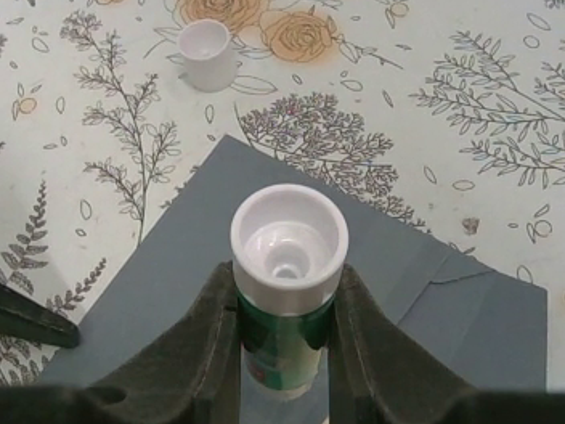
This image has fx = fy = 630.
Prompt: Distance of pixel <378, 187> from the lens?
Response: 22.5 centimetres.

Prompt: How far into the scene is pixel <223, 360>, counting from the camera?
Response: 9.3 centimetres.

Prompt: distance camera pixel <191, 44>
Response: 24.2 centimetres.

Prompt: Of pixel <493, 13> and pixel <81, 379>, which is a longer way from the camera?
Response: Pixel <493, 13>.

